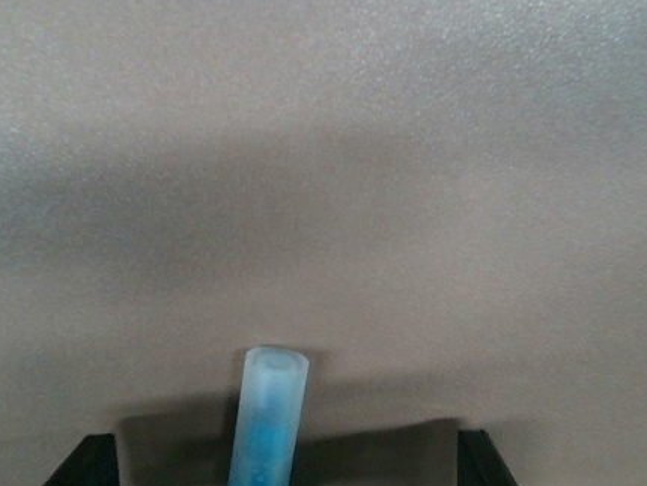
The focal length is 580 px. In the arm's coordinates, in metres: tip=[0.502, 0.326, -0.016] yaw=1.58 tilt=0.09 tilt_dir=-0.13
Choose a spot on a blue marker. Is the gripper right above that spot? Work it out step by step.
Blue marker: at (264, 470)
Going straight down, the gripper lands at: (288, 443)
Error right in the image ≈ -0.004 m
Error up in the image ≈ 0.008 m, after correcting for the viewing angle (in raw pixels, the point is below the landing spot)
Image right, in the arm's axes = (cos(yaw), sin(yaw)) = (cos(1.58), sin(1.58)) = (-0.009, 1.000)
Image up, in the arm's axes = (-sin(yaw), cos(yaw)) = (-1.000, -0.009)
Move = error right × image right + error up × image up = -0.004 × (-0.009, 1.000) + 0.008 × (-1.000, -0.009) = (-0.008, -0.004) m
New position = tip + move = (0.502, 0.326) + (-0.008, -0.004) = (0.494, 0.322) m
Length of the move = √((-0.008)² + (-0.004)²) = 0.009 m
Lined up (within 0.02 m)? 0.009 < 0.02, so yes
